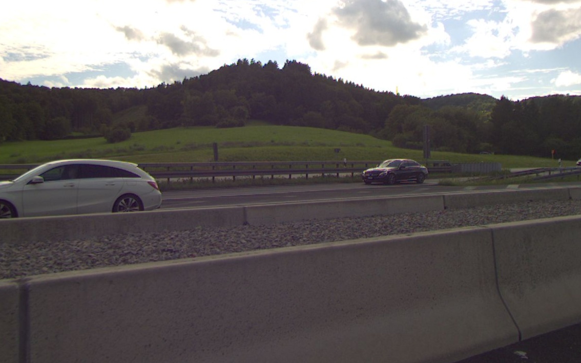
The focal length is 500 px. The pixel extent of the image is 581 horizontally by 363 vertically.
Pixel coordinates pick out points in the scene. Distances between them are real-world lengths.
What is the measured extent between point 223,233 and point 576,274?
10.7ft

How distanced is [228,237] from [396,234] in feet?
5.39

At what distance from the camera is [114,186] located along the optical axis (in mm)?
11020

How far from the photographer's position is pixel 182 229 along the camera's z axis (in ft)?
16.3

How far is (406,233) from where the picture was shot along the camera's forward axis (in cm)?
510

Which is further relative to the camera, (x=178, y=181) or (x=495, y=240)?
(x=178, y=181)

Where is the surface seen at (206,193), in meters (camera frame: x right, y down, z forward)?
(-2.11, 0.28, 12.47)

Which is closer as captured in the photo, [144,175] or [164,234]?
[164,234]

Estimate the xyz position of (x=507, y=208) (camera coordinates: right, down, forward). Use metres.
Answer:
(2.90, 0.33, 7.20)

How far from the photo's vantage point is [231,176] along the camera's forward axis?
89.7 feet

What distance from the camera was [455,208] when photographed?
23.2 ft

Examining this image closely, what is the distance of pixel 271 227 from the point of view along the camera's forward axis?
5252 millimetres

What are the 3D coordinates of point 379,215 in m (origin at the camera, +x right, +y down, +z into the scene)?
(1.08, 0.39, 6.47)

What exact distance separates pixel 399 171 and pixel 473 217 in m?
24.4

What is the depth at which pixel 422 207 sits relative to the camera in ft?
24.4

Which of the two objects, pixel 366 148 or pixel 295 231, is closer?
pixel 295 231

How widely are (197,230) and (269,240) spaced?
822 mm

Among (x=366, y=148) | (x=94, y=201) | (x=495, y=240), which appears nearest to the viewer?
(x=495, y=240)

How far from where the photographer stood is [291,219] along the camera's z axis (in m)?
5.92

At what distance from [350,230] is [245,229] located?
106 centimetres

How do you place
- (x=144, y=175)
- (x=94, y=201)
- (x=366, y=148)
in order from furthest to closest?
1. (x=366, y=148)
2. (x=144, y=175)
3. (x=94, y=201)

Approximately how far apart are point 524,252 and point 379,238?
1179 millimetres

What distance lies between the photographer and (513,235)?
4.48 m
